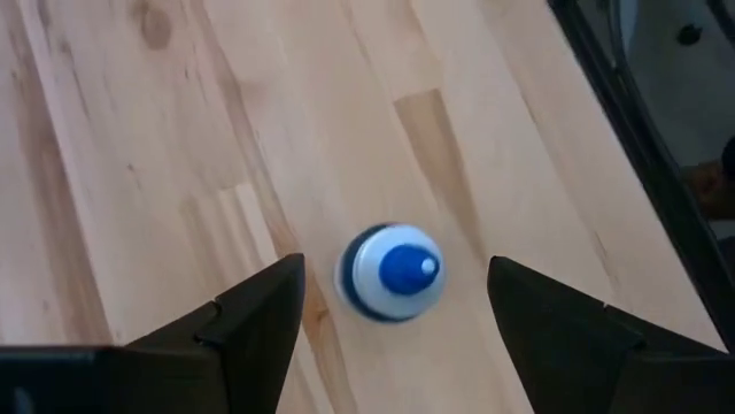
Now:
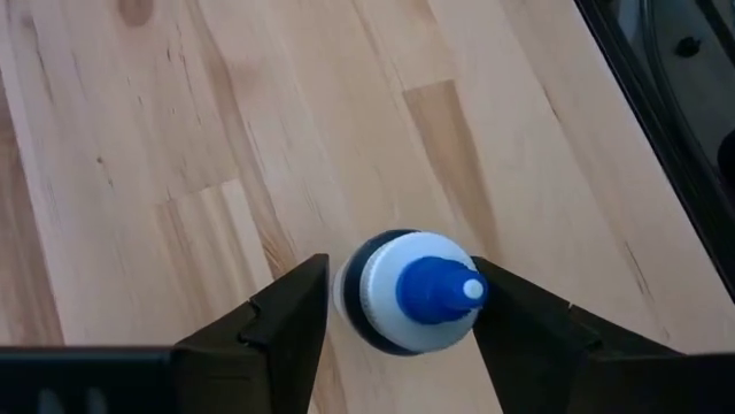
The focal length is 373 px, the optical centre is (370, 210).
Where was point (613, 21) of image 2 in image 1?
[587, 30]
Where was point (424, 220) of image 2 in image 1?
[413, 213]
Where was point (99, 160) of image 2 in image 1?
[130, 168]
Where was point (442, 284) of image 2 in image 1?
[408, 263]
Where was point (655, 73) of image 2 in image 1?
[625, 77]
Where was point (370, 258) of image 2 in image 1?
[359, 248]
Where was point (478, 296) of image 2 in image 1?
[431, 271]
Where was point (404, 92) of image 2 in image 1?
[395, 101]
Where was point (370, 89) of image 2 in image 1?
[364, 98]
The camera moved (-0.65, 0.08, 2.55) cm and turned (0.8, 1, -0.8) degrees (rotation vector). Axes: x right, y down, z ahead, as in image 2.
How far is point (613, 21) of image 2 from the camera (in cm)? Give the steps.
Same point in image 1: (587, 30)
Lens distortion: small
Without the rotation = (587, 30) rotated by (-0.8, -1, 0.8) degrees = (579, 41)
Parallax in x = 579 - 613 = -34 px
Pixels from centre = 579 - 370 = 209 px
Depth = (focal length * move right - pixels from centre * move ahead) / parallax = (373 * (-0.65) - 209 * 2.55) / (-34) = (-242.45 - 532.95) / (-34) = -775.4 / (-34) = 22.8 cm
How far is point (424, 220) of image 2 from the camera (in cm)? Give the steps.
Same point in image 1: (413, 213)
Lens distortion: small
Without the rotation = (413, 213) rotated by (-0.8, -1, 0.8) degrees = (406, 219)
Parallax in x = 406 - 424 = -18 px
Pixels from centre = 406 - 370 = 36 px
Depth = (focal length * move right - pixels from centre * move ahead) / parallax = (373 * (-0.65) - 36 * 2.55) / (-18) = (-242.45 - 91.8) / (-18) = -334.25 / (-18) = 18.6 cm
